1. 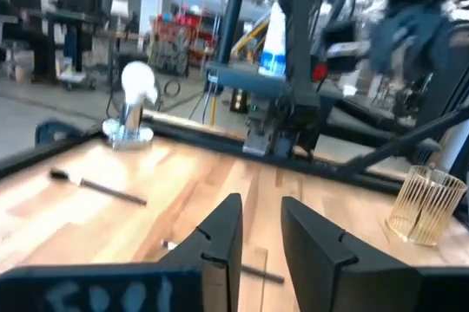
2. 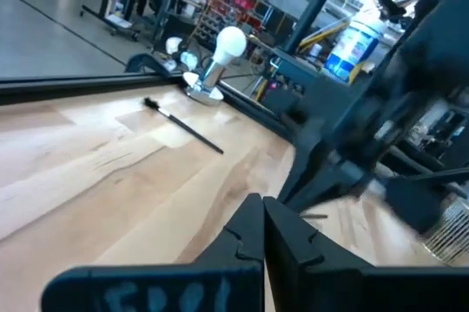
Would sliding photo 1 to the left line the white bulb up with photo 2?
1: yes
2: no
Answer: 2
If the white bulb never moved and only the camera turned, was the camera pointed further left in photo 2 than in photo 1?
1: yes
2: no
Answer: 1
